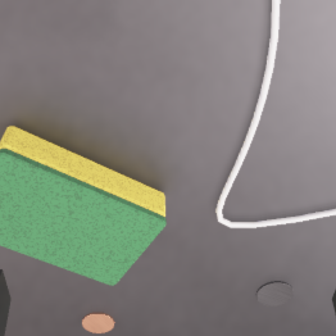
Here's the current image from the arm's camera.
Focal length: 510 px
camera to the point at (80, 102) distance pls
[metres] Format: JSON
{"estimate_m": 0.261}
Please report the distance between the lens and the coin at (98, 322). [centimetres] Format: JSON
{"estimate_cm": 37.4}
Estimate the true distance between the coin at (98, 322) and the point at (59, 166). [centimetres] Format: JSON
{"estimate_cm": 16.0}
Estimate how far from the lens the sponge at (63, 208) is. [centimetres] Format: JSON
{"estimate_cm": 27.0}
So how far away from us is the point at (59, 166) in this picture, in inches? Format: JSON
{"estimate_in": 10.4}
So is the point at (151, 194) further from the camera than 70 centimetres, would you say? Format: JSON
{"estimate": false}
